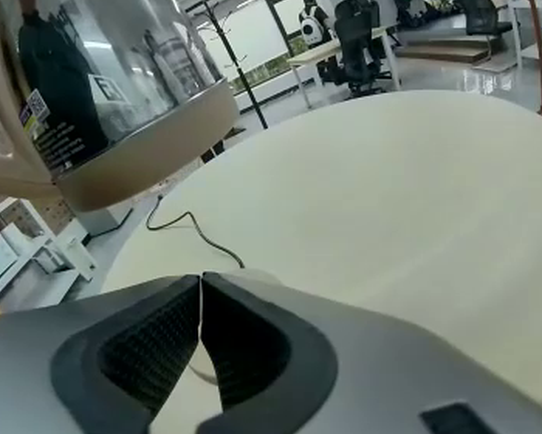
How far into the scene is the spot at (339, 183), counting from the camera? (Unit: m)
0.47 m
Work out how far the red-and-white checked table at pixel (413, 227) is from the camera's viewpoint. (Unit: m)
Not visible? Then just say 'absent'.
absent
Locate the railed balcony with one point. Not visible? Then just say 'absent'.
absent
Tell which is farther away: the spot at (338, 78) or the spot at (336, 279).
the spot at (338, 78)
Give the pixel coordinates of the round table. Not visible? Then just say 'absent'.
(409, 183)
